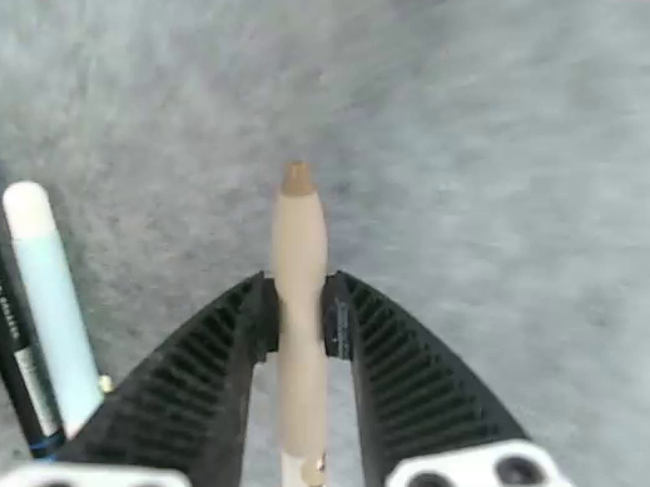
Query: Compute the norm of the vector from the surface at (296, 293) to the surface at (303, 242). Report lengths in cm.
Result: 1.3 cm.
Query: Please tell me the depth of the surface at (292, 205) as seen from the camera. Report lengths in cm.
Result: 12.9 cm.
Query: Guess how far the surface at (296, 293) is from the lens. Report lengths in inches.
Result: 5.3 in.
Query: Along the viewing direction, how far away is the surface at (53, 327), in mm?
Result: 163 mm.
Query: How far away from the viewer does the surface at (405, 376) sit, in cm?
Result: 10.2 cm.
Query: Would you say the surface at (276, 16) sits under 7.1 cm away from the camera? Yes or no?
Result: No.
